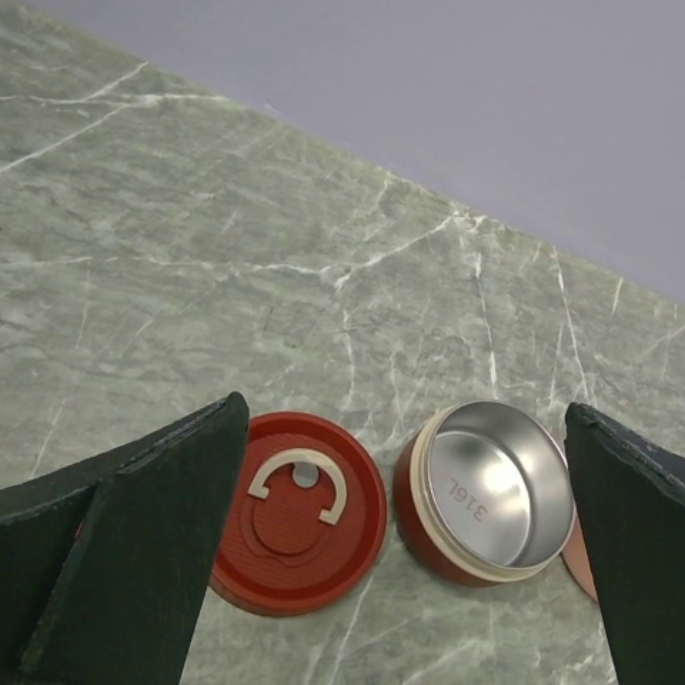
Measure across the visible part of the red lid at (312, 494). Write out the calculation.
True size ≈ 11.4 cm
Edge pixels: (282, 615), (331, 423)
Size in the image = √((331 - 282)² + (615 - 423)²) = 198 px
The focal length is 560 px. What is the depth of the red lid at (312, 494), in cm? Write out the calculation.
Distance from the camera = focal length × true size / size in the image = 560 × 11.4 / 198 = 32.2 cm
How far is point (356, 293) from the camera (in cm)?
44.5
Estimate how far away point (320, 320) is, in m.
0.418
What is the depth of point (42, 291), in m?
0.337
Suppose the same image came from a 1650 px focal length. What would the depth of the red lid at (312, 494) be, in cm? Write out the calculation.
Distance from the camera = focal length × true size / size in the image = 1650 × 11.4 / 198 = 95.0 cm
